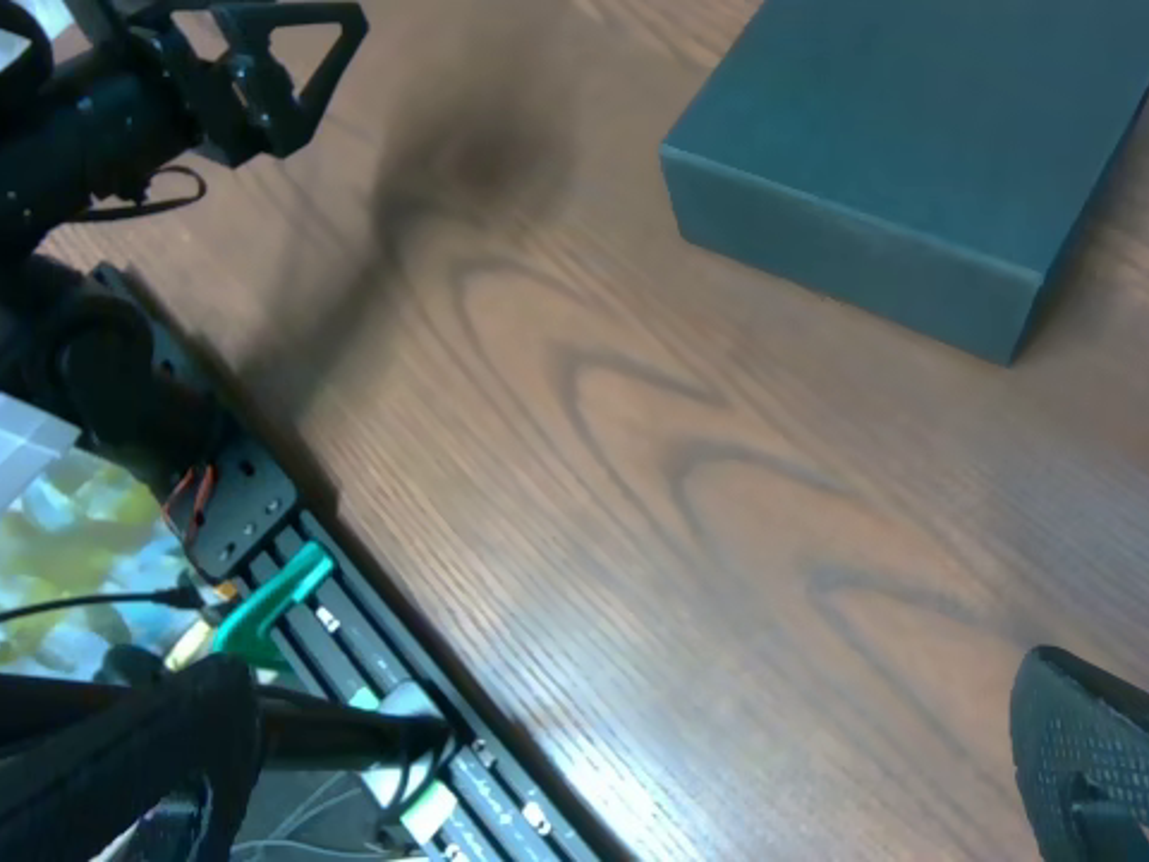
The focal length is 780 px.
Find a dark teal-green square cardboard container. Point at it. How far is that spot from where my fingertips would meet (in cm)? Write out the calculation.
Where the fingertips would meet: at (620, 712), depth ≈ 9.5 cm
Dark teal-green square cardboard container: at (894, 142), depth ≈ 37.3 cm
Ahead = object depth - fingertip depth = 37.3 - 9.5 = 27.8 cm
Right of the fingertips ≈ 13.1 cm
Down from the fingertips ≈ -17.2 cm
Straight-line distance = √(ahead² + right² + down²) = √(27.8² + 13.1² + (-17.2)²) = 35.2 cm
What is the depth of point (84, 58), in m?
0.344
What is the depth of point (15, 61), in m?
0.324
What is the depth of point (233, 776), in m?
0.090
